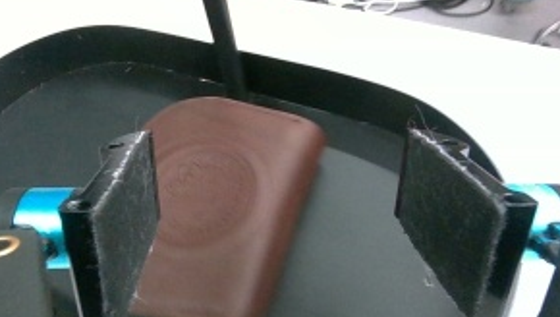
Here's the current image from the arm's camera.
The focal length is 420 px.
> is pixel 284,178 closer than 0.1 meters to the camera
no
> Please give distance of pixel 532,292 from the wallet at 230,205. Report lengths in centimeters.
12.0 centimeters
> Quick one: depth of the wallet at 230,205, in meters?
0.165 meters
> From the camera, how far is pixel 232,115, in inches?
7.7 inches
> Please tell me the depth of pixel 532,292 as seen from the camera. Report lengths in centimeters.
16.6 centimeters
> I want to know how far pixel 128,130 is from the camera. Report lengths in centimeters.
23.8 centimeters
